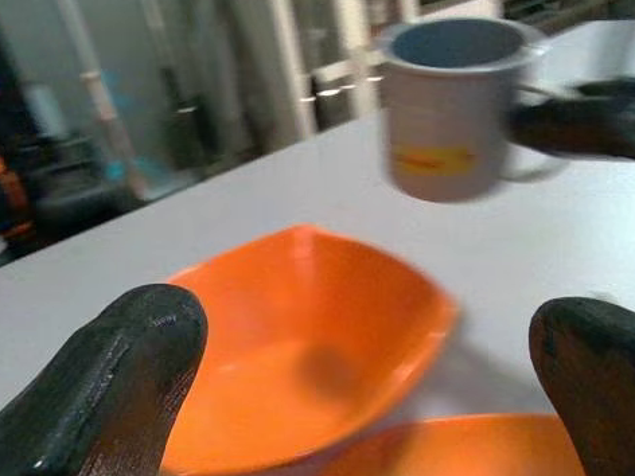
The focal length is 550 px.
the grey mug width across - 6.6 cm
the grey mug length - 10.3 cm
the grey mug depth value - 26.5 cm
